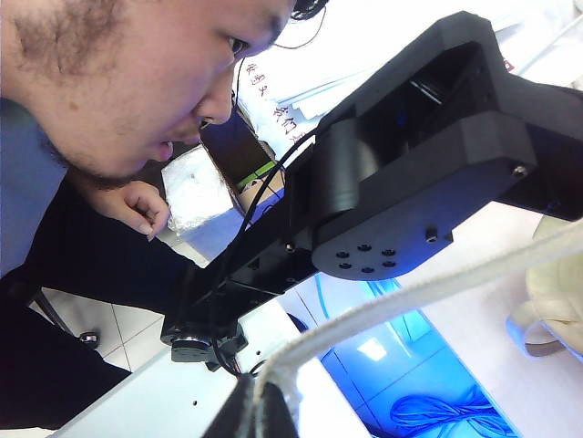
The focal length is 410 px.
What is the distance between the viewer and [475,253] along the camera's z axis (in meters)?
0.479

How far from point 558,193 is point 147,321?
1503 millimetres

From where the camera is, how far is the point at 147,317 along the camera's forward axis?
4.915 ft

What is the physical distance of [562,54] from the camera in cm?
53.5

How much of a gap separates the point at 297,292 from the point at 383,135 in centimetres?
114.3

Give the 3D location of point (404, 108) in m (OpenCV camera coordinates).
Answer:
(0.055, -0.056, 0.213)

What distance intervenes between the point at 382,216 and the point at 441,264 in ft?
1.109

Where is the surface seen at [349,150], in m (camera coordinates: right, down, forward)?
(0.027, -0.035, 0.212)

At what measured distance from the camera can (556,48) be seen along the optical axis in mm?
538

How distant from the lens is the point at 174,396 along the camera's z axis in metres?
0.508

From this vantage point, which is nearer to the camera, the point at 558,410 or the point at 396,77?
the point at 396,77

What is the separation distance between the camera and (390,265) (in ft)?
0.706

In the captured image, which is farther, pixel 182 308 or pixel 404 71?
pixel 182 308

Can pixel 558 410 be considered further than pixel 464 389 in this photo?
No

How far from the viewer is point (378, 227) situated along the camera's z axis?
0.185m

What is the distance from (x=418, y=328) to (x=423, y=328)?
0.012 meters

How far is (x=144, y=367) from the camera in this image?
1.779 ft
